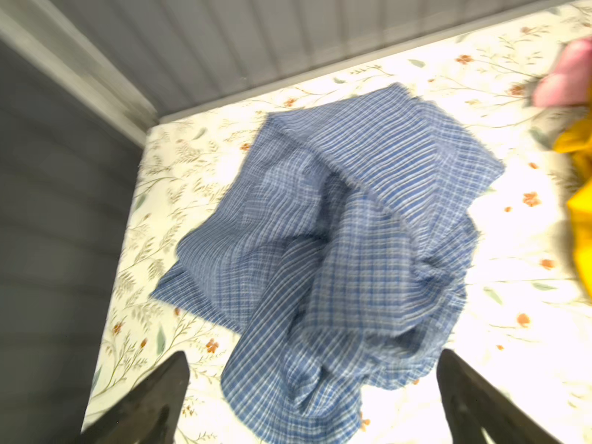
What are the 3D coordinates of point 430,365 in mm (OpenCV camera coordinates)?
(116, 116, 208)

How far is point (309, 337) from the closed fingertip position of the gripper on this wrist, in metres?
0.091

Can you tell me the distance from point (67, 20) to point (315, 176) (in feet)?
1.332

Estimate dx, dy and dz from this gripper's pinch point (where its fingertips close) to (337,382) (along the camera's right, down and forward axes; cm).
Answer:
(2.6, 6.2, 9.1)

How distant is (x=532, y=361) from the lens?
0.627 ft

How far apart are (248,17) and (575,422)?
521mm

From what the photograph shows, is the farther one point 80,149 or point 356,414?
point 80,149

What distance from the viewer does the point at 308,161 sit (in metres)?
0.225

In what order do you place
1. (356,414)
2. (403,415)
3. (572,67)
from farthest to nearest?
1. (572,67)
2. (403,415)
3. (356,414)

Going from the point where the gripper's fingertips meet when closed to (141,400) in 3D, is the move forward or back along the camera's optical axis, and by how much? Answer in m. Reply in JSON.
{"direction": "back", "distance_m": 0.020}

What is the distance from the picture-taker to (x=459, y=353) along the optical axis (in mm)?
209

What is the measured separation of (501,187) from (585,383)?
0.540 feet

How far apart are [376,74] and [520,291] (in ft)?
0.979

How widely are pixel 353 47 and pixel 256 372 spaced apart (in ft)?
1.413

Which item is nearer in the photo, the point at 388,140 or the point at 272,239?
the point at 388,140

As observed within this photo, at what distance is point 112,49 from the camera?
0.385m

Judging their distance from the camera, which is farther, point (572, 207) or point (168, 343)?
point (168, 343)

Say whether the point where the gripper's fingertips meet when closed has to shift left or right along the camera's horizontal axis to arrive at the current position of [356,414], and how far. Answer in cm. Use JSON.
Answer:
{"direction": "right", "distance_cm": 4.1}

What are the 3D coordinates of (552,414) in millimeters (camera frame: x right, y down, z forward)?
(196, 138, 177)

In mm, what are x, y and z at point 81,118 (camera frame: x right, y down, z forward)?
(-318, -144, 391)

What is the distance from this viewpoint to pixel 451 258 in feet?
0.713

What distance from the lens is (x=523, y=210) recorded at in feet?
0.753

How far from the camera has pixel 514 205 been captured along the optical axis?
23.4 cm

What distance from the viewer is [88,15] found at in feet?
1.141

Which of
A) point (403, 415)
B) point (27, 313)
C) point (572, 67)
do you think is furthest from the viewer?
point (27, 313)

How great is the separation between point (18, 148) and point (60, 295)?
172mm

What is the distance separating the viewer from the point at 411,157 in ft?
0.654
